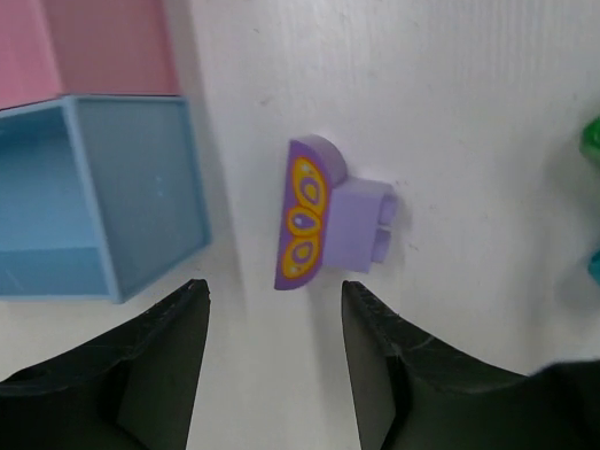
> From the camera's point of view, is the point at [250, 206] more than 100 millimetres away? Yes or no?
Yes
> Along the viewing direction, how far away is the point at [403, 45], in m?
The point at [403, 45] lies at roughly 0.182 metres from the camera.
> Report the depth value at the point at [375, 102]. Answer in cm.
From the lens, the point at [375, 102] is about 19.0 centimetres away.
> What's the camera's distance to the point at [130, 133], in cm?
From where the picture was taken, the point at [130, 133] is about 17.3 centimetres away.
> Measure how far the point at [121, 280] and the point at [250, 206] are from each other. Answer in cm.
The point at [121, 280] and the point at [250, 206] are 7.7 centimetres apart.
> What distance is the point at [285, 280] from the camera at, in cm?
From where the picture was taken, the point at [285, 280] is about 18.7 centimetres away.
